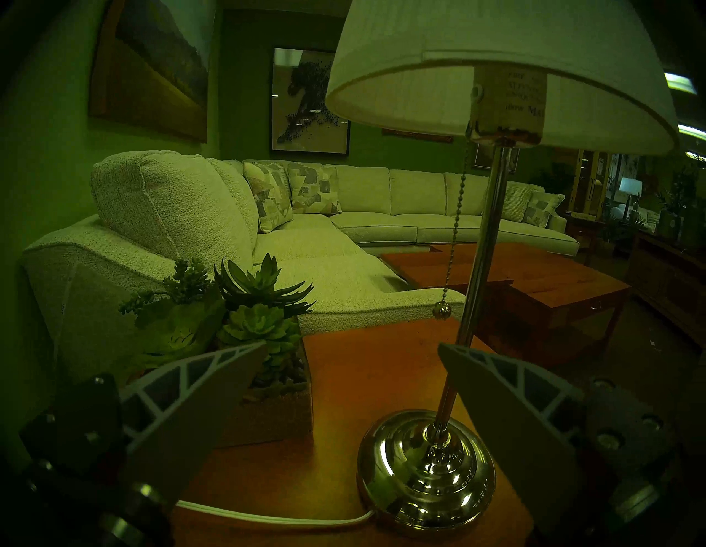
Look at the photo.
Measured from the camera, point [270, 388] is 26 centimeters away.
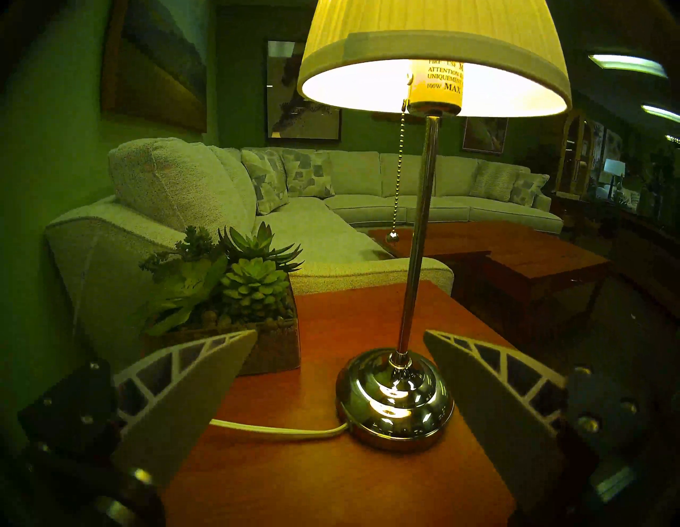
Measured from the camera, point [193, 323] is 30 centimeters away.
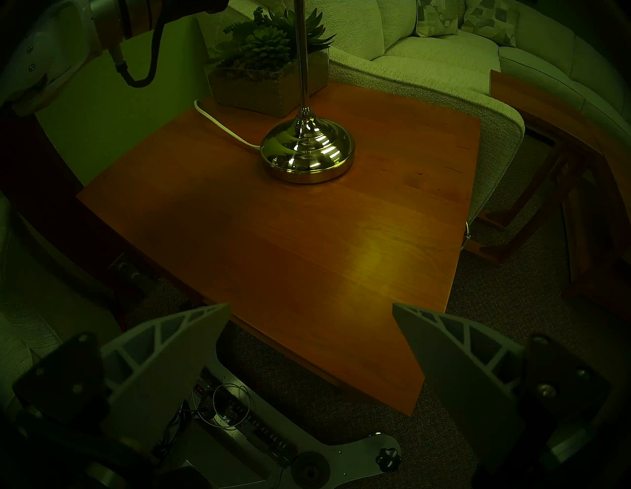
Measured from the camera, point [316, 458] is 56 centimeters away.
